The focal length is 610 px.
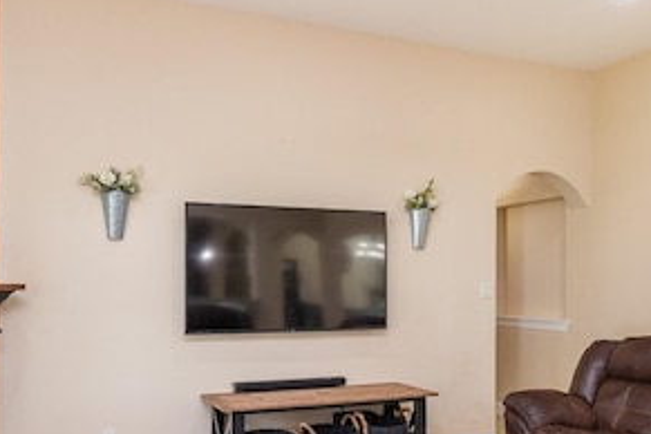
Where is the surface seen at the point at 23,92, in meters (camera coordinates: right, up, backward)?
(-1.79, 0.72, -3.47)

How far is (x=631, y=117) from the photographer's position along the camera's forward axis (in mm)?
5140

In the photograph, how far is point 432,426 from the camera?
4.62m

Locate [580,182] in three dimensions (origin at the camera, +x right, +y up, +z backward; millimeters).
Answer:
(2089, 256, -5398)

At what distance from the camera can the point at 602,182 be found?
5311 mm

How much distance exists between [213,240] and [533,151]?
2.82 meters

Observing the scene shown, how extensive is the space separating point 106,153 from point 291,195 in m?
1.27

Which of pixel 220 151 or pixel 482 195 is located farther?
pixel 482 195

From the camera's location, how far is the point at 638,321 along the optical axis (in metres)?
4.91

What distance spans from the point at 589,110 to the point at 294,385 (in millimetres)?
3468

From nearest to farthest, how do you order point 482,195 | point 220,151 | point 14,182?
point 14,182 < point 220,151 < point 482,195

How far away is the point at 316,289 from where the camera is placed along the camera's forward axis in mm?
4147

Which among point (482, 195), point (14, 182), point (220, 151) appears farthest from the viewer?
point (482, 195)

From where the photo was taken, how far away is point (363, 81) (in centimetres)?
457

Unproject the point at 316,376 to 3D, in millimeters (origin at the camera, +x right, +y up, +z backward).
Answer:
(-82, -1134, -4177)

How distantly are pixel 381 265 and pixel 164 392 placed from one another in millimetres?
1753

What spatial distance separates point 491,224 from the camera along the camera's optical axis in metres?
4.97

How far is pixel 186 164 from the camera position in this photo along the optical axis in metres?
3.90

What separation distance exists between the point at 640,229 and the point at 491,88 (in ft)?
5.17

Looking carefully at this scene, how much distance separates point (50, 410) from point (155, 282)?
991 mm

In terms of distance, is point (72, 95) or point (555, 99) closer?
point (72, 95)

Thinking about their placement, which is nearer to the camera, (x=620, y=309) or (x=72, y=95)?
(x=72, y=95)

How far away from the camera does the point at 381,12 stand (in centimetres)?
423
